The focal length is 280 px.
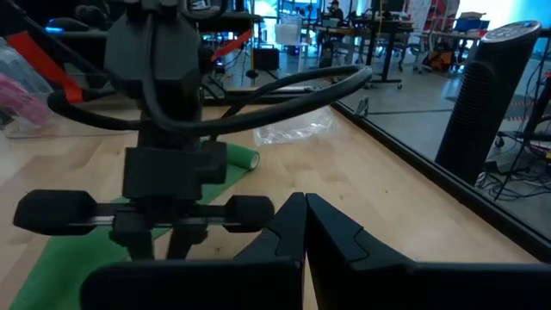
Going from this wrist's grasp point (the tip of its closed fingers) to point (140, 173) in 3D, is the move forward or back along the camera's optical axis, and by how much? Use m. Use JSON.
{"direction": "forward", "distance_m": 0.072}

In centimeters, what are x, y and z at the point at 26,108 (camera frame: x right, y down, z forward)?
(-38.7, -7.5, 42.4)

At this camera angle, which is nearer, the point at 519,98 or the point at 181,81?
the point at 181,81

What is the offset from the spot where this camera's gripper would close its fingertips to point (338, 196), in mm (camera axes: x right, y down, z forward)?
(71, 35, 266)

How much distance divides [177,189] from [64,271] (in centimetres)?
16.3

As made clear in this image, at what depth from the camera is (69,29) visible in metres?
0.941

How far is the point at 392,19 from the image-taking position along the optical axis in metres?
4.090

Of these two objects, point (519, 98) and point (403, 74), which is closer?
point (519, 98)

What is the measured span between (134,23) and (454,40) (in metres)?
6.513

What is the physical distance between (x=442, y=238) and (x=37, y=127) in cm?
62.5

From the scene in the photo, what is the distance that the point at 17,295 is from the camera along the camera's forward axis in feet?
0.751

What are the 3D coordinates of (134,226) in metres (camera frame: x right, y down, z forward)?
(-0.105, 0.051, 0.203)

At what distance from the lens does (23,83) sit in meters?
0.430

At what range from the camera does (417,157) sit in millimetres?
461

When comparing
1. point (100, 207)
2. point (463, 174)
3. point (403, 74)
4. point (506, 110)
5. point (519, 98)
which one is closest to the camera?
point (100, 207)

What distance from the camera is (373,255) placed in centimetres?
6.0

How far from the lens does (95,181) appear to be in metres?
0.384

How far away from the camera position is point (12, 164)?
41.0cm

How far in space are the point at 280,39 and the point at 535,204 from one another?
308.0 cm

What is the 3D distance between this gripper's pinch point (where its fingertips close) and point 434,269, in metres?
0.075

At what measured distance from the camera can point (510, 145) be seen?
2488mm

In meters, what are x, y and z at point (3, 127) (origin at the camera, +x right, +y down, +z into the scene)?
(-0.522, -0.055, 0.525)

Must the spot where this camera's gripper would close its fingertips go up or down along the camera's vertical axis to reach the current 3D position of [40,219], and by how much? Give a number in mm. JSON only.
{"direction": "down", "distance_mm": 24}

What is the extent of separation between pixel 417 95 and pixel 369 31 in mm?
1221

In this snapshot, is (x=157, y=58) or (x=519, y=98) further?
(x=519, y=98)

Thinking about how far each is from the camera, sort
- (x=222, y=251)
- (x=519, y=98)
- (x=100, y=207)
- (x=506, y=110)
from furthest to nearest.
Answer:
(x=519, y=98), (x=506, y=110), (x=222, y=251), (x=100, y=207)

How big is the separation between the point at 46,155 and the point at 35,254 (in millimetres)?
240
